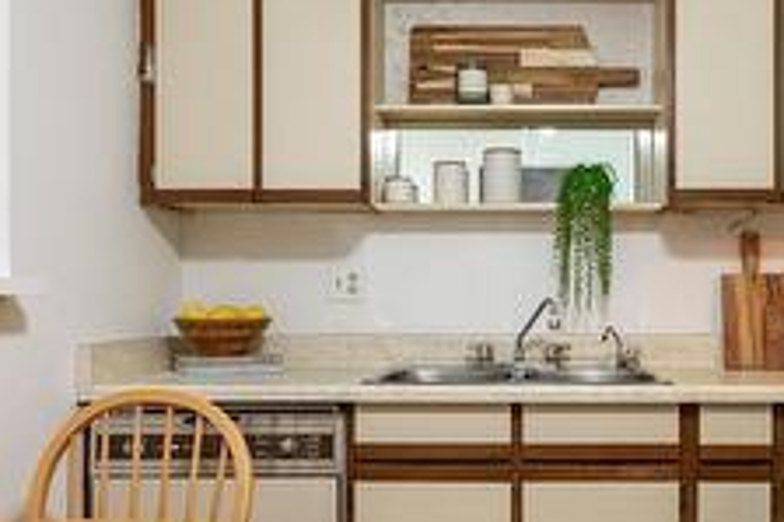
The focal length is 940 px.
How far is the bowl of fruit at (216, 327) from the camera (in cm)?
274.3
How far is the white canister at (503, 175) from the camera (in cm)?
287.9
